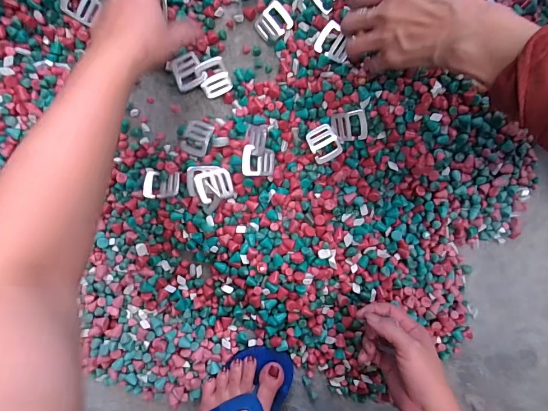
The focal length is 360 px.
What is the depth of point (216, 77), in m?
0.462
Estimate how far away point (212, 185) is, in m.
0.456
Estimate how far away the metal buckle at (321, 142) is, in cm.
46.6
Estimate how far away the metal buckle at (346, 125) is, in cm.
45.4
